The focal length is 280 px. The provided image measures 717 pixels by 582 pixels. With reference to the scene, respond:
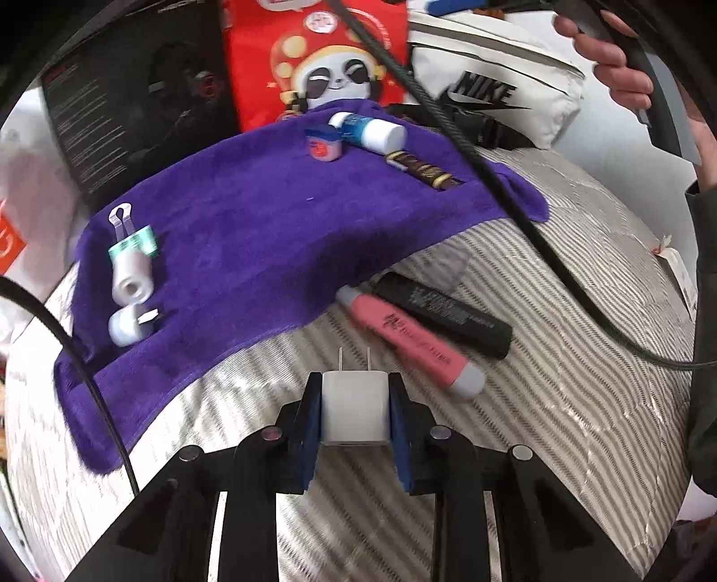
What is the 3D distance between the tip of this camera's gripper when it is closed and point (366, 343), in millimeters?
22

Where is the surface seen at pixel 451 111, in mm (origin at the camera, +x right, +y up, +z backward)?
(128, 260, -274)

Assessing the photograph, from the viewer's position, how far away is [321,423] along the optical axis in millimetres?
100

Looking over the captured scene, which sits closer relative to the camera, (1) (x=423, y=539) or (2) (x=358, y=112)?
(1) (x=423, y=539)

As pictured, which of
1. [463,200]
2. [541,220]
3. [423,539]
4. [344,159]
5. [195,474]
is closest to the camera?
[195,474]

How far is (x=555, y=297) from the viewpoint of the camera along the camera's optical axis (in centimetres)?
15.5

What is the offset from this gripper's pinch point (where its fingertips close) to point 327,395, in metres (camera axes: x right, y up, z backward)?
(-0.010, 0.002, 0.027)

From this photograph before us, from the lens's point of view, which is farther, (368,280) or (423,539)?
(368,280)

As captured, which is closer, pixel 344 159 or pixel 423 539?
pixel 423 539

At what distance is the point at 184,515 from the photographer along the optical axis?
0.044 m

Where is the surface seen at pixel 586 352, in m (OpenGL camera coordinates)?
(0.153, -0.027, -0.131)

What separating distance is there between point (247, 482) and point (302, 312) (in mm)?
93

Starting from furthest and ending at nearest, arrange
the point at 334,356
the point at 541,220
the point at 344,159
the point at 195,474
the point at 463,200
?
the point at 344,159 > the point at 541,220 > the point at 463,200 > the point at 334,356 > the point at 195,474

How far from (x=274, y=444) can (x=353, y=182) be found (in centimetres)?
20.6

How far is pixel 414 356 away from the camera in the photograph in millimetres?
128

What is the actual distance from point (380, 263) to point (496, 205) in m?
0.116

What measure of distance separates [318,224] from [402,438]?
150mm

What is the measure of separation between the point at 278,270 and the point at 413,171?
6.55 inches

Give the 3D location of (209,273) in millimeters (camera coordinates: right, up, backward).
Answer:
(-95, 24, -163)

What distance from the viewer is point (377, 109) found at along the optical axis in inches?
10.03

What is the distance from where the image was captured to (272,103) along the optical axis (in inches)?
9.10

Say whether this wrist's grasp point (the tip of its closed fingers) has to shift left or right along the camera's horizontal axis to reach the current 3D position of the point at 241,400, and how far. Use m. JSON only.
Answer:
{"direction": "left", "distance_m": 0.056}

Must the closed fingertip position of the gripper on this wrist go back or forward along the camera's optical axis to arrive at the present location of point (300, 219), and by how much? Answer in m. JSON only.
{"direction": "forward", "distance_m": 0.058}

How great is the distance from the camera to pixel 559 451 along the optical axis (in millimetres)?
101

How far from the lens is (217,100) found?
0.206 meters

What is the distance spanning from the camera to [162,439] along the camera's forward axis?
0.360 ft

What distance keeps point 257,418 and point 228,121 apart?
30.5 cm
